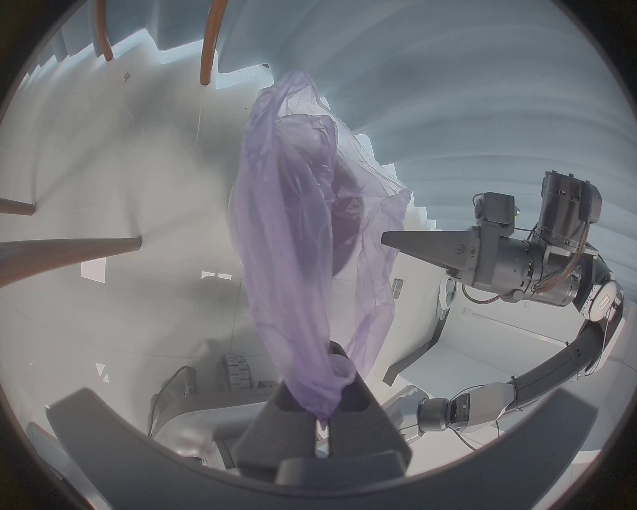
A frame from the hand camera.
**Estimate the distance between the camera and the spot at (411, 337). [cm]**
roughly 128.5 cm

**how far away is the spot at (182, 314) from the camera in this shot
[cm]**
roughly 34.6 cm

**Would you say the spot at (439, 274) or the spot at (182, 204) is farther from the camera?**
the spot at (439, 274)

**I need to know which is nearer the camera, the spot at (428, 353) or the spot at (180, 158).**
the spot at (180, 158)

